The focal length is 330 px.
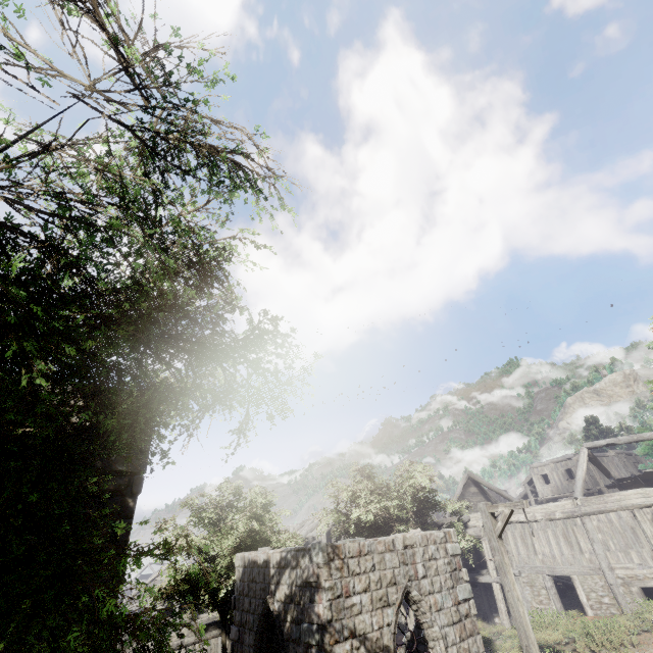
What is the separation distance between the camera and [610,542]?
53.3ft

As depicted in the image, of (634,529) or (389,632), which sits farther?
(634,529)

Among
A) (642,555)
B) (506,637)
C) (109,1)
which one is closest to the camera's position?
(109,1)

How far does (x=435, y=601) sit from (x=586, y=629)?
6.55 metres

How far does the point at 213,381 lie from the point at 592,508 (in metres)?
20.8

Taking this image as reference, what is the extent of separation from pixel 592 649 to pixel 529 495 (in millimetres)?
28474

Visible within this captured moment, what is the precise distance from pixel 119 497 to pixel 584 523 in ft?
71.4

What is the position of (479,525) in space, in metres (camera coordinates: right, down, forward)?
(9.07, 11.87, 19.42)

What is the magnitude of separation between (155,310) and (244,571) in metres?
12.8

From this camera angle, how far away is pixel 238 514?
54.5 feet

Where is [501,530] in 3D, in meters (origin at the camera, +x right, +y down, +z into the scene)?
(5.03, 5.85, 9.38)

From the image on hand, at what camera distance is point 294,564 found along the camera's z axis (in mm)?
9727

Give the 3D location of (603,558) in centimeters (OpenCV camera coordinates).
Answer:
(1373, 1151, 1619)

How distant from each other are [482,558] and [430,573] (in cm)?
1404

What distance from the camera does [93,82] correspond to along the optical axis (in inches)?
87.4

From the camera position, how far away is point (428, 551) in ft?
36.0

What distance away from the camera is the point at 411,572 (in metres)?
10.2

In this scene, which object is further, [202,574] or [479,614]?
[479,614]

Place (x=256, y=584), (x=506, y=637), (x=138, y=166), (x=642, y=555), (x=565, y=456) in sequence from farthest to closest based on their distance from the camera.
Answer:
(x=565, y=456), (x=642, y=555), (x=506, y=637), (x=256, y=584), (x=138, y=166)

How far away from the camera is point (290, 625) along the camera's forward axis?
9.19m

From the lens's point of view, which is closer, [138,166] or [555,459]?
[138,166]

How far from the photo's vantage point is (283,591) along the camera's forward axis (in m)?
9.85

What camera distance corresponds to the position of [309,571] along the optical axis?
899 centimetres
